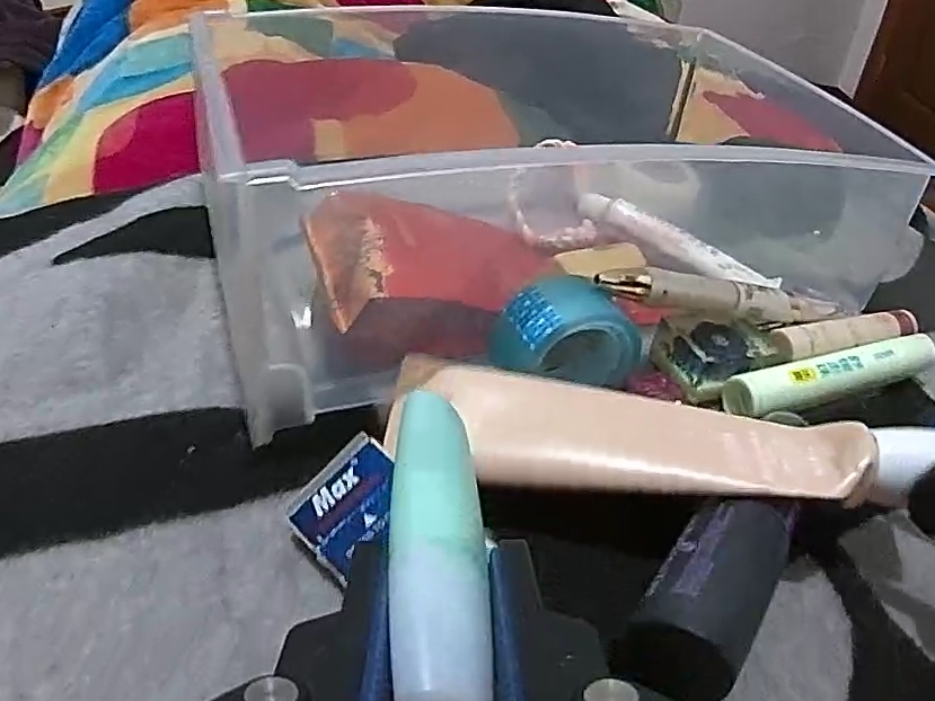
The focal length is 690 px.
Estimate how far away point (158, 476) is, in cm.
16.4
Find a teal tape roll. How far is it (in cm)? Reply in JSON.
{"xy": [563, 328], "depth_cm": 17.2}
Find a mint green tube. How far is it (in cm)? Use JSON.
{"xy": [438, 564], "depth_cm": 10.6}
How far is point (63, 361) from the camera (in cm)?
18.4
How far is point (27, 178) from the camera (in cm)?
45.2
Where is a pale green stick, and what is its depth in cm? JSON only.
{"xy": [829, 371], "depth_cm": 19.9}
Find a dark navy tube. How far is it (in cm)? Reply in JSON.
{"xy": [704, 576], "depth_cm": 12.6}
